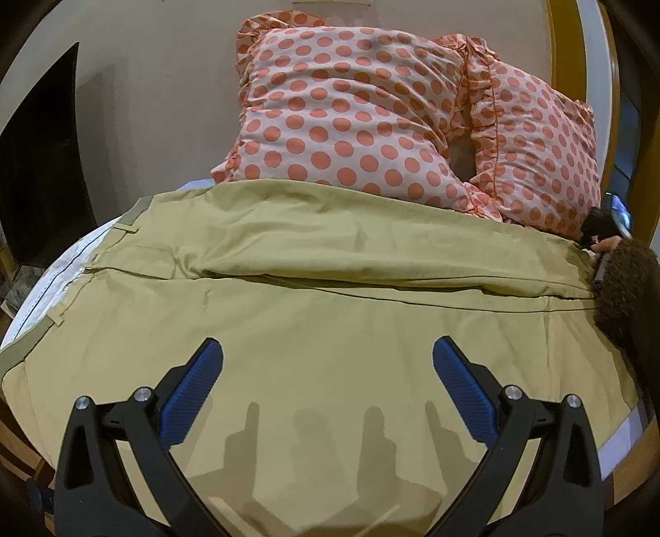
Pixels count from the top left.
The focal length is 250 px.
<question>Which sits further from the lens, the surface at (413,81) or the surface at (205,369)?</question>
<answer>The surface at (413,81).</answer>
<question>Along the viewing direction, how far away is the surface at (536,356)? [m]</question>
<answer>About 0.156 metres.</answer>
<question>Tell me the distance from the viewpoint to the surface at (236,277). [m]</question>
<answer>About 0.221 metres.</answer>
